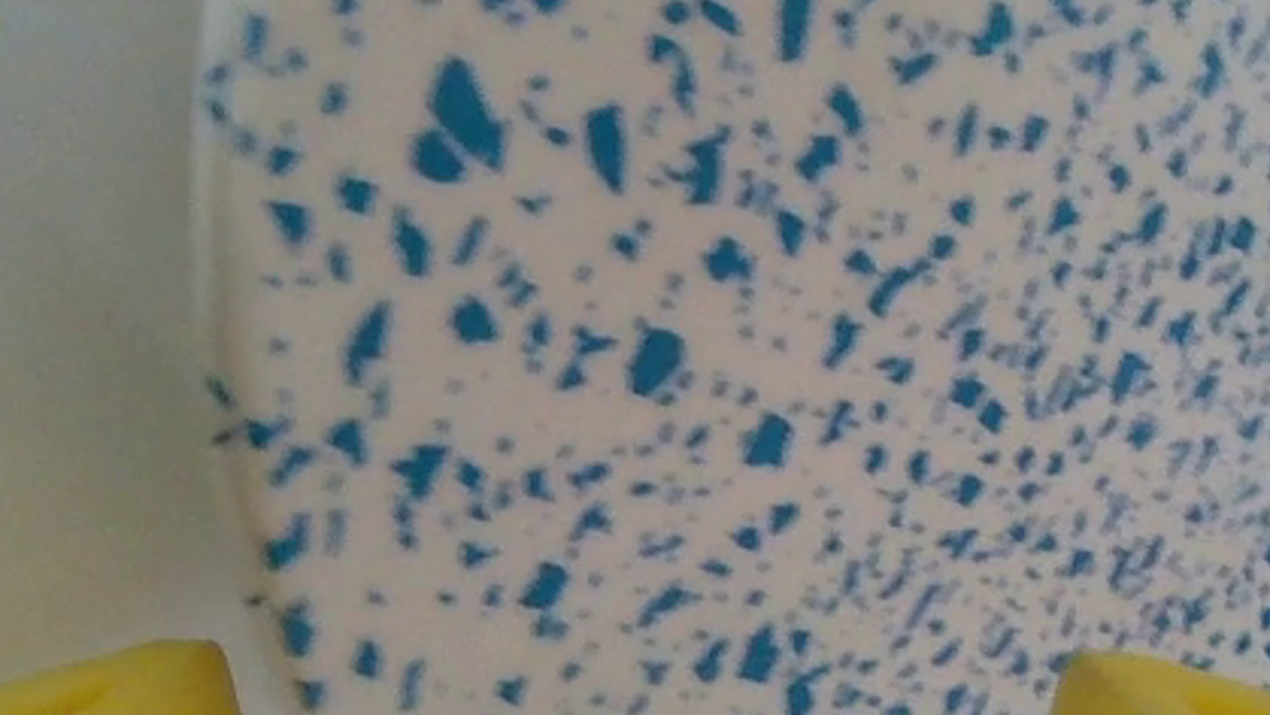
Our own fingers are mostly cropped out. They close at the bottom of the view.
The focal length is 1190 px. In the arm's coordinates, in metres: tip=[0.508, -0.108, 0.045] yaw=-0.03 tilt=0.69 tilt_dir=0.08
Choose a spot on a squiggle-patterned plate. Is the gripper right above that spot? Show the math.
Squiggle-patterned plate: at (889, 131)
Going straight down, the gripper lands at: (555, 630)
Error right in the image ≈ 0.038 m
Error up in the image ≈ 0.038 m
Image right, in the arm's axes = (cos(yaw), sin(yaw)) = (cos(-0.03), sin(-0.03)) = (1.000, -0.030)
Image up, in the arm's axes = (-sin(yaw), cos(yaw)) = (0.030, 1.000)
Move = error right · image right + error up · image up = 0.038 · (1.000, -0.030) + 0.038 · (0.030, 1.000) = (0.039, 0.037) m
Goal = tip + move = (0.508, -0.108) + (0.039, 0.037) = (0.547, -0.071) m
Length of the move = √(0.039² + 0.037²) = 0.054 m
Lined up (within 0.02 m)? 0.054 ≥ 0.02, so no
